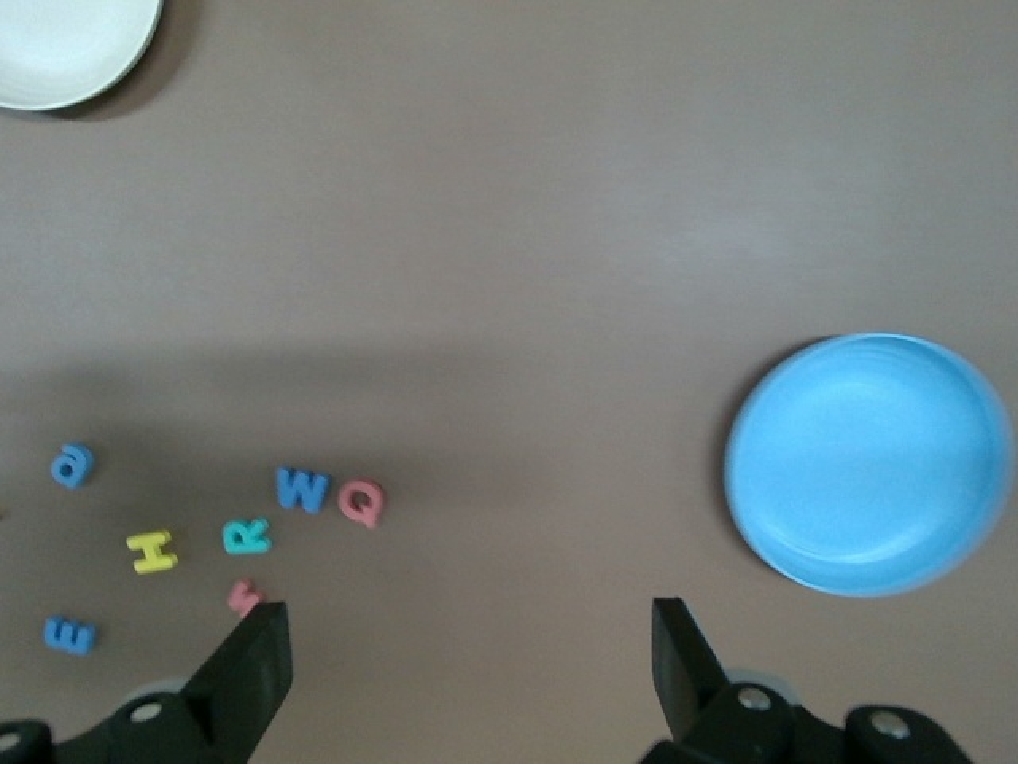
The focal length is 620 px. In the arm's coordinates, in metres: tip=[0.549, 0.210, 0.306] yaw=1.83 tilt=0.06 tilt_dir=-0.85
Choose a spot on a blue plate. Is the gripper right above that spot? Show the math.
Blue plate: pixel (870, 454)
Going straight down, the gripper lands at: (517, 403)
Gap right in the image ~ 0.270 m
Gap up in the image ~ -0.039 m
Image right, in the arm's axes = (cos(yaw), sin(yaw)) = (cos(1.83), sin(1.83)) = (-0.256, 0.967)
Image up, in the arm's axes = (-sin(yaw), cos(yaw)) = (-0.967, -0.256)
Move = gap right * image right + gap up * image up = 0.270 * (-0.256, 0.967) + (-0.039) * (-0.967, -0.256) = (-0.031, 0.271) m
Target = tip + move = (0.549, 0.210) + (-0.031, 0.271) = (0.518, 0.481) m
Length of the move = sqrt((-0.031)**2 + 0.271**2) = 0.273 m
Lined up (within 0.02 m)? 0.273 >= 0.02, so no
